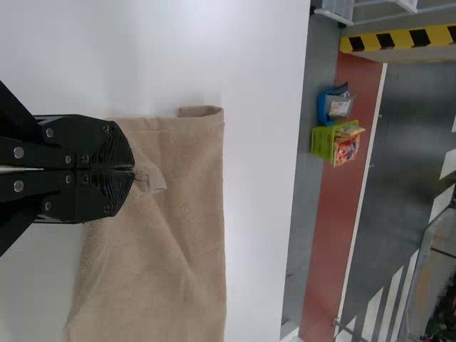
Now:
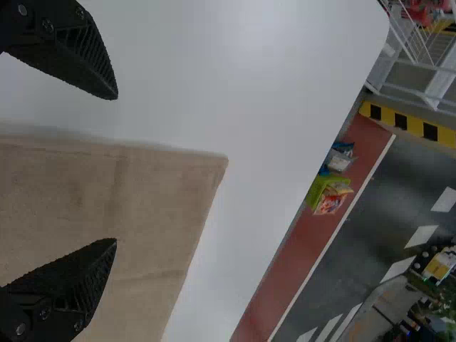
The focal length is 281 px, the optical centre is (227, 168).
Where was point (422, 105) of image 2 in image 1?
[401, 14]
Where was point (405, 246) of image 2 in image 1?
[440, 178]
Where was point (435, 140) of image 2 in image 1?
[427, 42]
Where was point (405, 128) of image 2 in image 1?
[392, 46]
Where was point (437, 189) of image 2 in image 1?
[449, 108]
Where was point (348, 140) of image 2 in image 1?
[340, 82]
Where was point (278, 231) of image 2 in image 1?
[290, 142]
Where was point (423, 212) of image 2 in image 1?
[445, 136]
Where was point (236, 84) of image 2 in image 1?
out of view
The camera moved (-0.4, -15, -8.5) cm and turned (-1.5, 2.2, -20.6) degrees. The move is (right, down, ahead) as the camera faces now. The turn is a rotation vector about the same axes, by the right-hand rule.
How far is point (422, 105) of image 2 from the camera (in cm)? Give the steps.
Same point in image 1: (401, 14)
Lens distortion: small
Without the rotation = (401, 14) rotated by (1.5, -2.2, 20.6) degrees = (432, 77)
Shift in y = 77 - 105 = -28 px
Pixels from centre = 77 - 168 = -91 px
Depth = (focal length * move down - pixels from centre * move ahead) / shift = (281 * (-15) - (-91) * (-8.5)) / (-28) = (-4215 - 773.5) / (-28) = -4988.5 / (-28) = 178.2 cm
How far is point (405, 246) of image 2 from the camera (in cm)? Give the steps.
Same point in image 1: (440, 178)
Lens distortion: small
Without the rotation = (440, 178) rotated by (1.5, -2.2, 20.6) degrees = (408, 241)
Shift in y = 241 - 246 = -5 px, too small to triangulate
Estimated depth: about 563.4 cm
